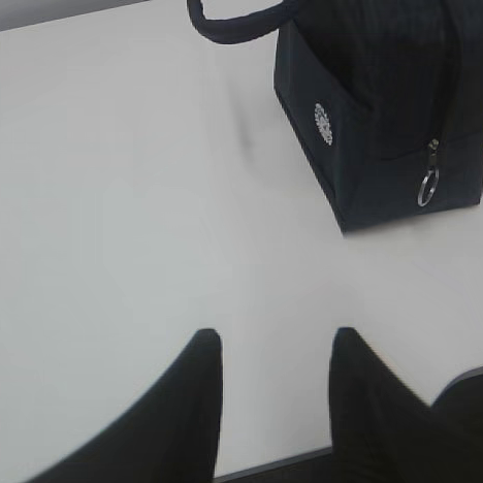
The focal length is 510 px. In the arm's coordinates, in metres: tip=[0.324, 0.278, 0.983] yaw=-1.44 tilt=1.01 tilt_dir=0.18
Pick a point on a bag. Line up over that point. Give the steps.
Bag: pixel (389, 103)
Going straight down, the gripper lands: below the picture
Gap right in the picture: about 0.067 m
Gap up in the picture: about 0.216 m
Picture right, in the arm's axes = (cos(yaw), sin(yaw)) = (cos(-1.44), sin(-1.44)) = (0.130, -0.991)
Picture up, in the arm's axes = (-sin(yaw), cos(yaw)) = (0.991, 0.130)
Move = gap right * picture right + gap up * picture up = 0.067 * (0.130, -0.991) + 0.216 * (0.991, 0.130) = (0.223, -0.038) m
Goal = tip + move = (0.324, 0.278) + (0.223, -0.038) = (0.547, 0.240) m
Length of the move = sqrt(0.223^2 + (-0.038)^2) = 0.226 m
Lined up to begin with (within 0.02 m)? 0.226 >= 0.02, so no
